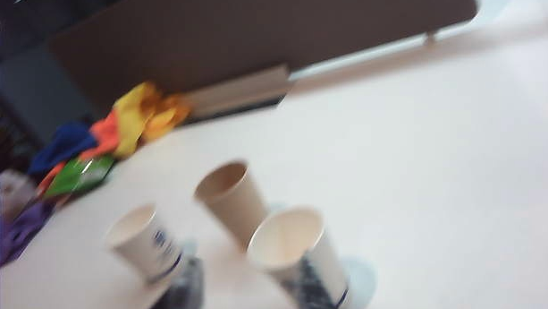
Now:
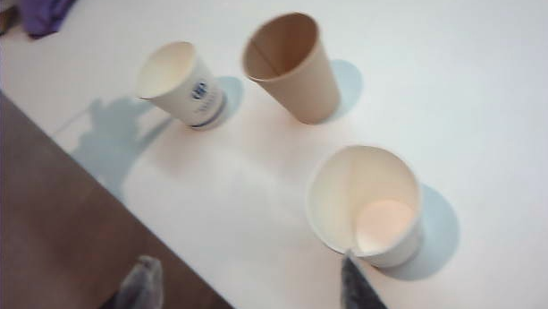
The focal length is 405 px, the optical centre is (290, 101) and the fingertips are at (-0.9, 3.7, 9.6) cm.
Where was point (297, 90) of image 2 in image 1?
[236, 207]
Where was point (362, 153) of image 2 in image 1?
[286, 218]
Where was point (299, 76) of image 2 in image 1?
[236, 192]
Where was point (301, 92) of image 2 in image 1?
[239, 211]
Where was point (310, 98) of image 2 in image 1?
[247, 219]
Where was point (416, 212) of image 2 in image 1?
[324, 226]
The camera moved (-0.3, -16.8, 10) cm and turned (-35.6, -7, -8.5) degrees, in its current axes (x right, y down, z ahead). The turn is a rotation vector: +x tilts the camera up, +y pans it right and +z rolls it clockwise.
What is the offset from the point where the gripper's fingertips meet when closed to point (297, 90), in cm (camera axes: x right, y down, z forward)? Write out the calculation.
In image 1: (236, 207)
Lens distortion: small
Without the rotation = (236, 207) rotated by (35.6, 7, 8.5) degrees = (290, -59)
Disparity in y = -59 - 90 = -149 px
Pixels from centre = -59 - 101 = -160 px
Depth = (focal length * move down - pixels from centre * move ahead) / disparity = (405 * (-16.8) - (-160) * 10) / (-149) = (-6804 - (-1600)) / (-149) = -5204 / (-149) = 34.9 cm
Right of the camera = (x - centre x) * depth / focal length = (297 - 290) * 34.9 / 405 = 0.6 cm
Down from the camera = (y - centre y) * depth / focal length = (90 - 101) * 34.9 / 405 = -0.9 cm
From the fingertips = (right, down, depth) - fingertips = (0.6, -0.9, 34.9) - (-0.9, 3.7, 9.6) = (1.5, -4.6, 25.3) cm
Between the fingers? no
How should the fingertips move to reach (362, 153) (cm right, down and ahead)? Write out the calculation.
In image 1: (286, 218)
Lens distortion: small
Without the rotation = (286, 218) rotated by (35.6, 7, 8.5) degrees = (339, -40)
Disparity in y = -40 - 153 = -193 px
Pixels from centre = -40 - 101 = -141 px
Depth = (focal length * move down - pixels from centre * move ahead) / disparity = (405 * (-16.8) - (-141) * 10) / (-193) = (-6804 - (-1410)) / (-193) = -5394 / (-193) = 27.9 cm
Right of the camera = (x - centre x) * depth / focal length = (362 - 290) * 27.9 / 405 = 5.0 cm
Down from the camera = (y - centre y) * depth / focal length = (153 - 101) * 27.9 / 405 = 3.6 cm
From the fingertips = (right, down, depth) - fingertips = (5.0, 3.6, 27.9) - (-0.9, 3.7, 9.6) = (5.9, -0.1, 18.3) cm
Between the fingers? no
